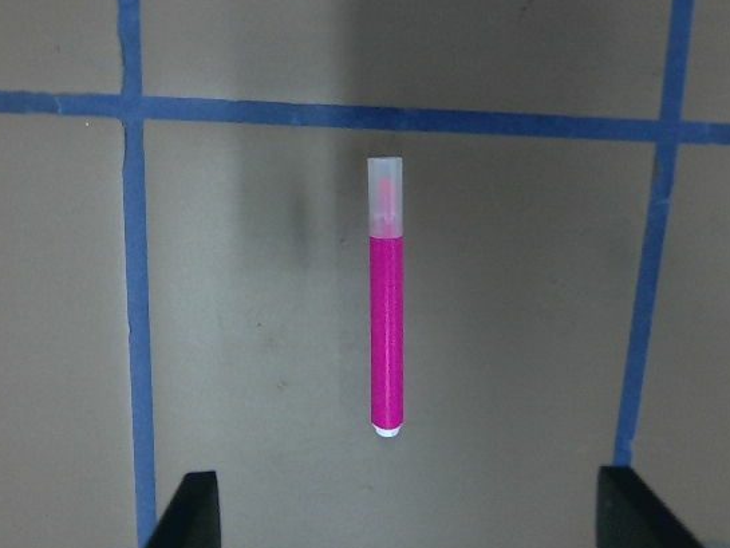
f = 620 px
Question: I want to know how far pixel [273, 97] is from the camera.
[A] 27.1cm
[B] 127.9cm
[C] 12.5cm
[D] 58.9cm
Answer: [A] 27.1cm

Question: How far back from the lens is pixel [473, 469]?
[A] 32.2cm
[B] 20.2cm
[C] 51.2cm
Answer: [A] 32.2cm

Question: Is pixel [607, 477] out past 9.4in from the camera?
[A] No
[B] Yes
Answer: [A] No

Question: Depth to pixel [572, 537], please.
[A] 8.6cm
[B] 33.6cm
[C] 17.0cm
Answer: [B] 33.6cm

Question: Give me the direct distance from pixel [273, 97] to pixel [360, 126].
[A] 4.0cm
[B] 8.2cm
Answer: [A] 4.0cm

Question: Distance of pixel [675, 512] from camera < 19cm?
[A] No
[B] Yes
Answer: [A] No

